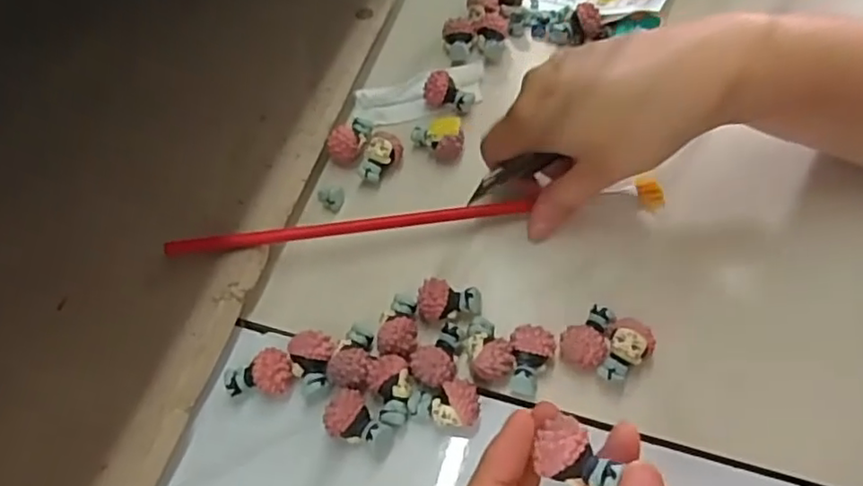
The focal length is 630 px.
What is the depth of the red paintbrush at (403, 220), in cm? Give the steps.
Opposite edges: (167, 242), (665, 195)
True span parallel to the image plane ≈ 24.9 cm
Span in pixels = sqrt((665 - 167)^2 + (242 - 195)^2) = 500 px
Depth = focal length * true span / span in pixels = 630 * 24.9 / 500 = 31.4 cm
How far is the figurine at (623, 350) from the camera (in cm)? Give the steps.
Opposite edges: (638, 320), (615, 382)
True span parallel to the image plane ≈ 2.9 cm
Span in pixels = sqrt((638 - 615)^2 + (382 - 320)^2) = 66 px
Depth = focal length * true span / span in pixels = 630 * 2.9 / 66 = 27.7 cm
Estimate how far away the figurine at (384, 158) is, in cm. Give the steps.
Opposite edges: (379, 131), (379, 183)
True span parallel to the image plane ≈ 2.8 cm
Span in pixels = 183 - 131 = 52 px
Depth = focal length * true span / span in pixels = 630 * 2.8 / 52 = 33.9 cm
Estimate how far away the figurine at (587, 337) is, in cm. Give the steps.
Opposite edges: (594, 304), (594, 368)
True span parallel to the image plane ≈ 2.9 cm
Span in pixels = 368 - 304 = 64 px
Depth = focal length * true span / span in pixels = 630 * 2.9 / 64 = 28.5 cm
